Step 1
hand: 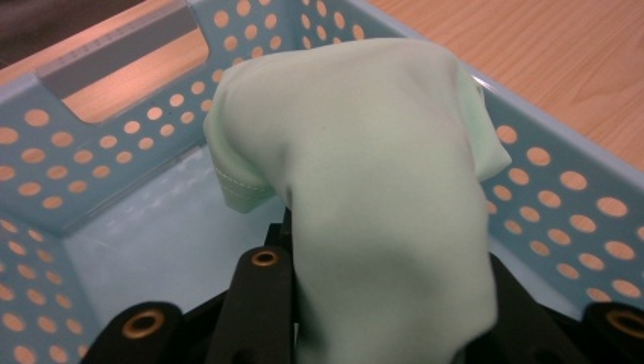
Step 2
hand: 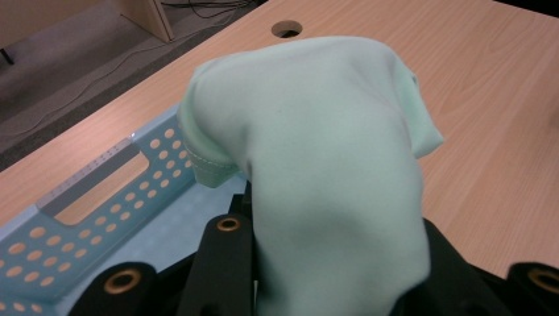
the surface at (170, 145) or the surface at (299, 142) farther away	The surface at (170, 145)
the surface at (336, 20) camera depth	17.8 in
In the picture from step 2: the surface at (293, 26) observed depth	17.8 in
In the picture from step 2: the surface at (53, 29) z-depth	68.6 in
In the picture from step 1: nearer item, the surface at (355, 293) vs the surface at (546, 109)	The surface at (355, 293)
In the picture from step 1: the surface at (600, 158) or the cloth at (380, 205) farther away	The surface at (600, 158)
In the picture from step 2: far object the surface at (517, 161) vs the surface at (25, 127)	The surface at (25, 127)
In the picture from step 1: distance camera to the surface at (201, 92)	8.2 in
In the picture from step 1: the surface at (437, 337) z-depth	2.4 in
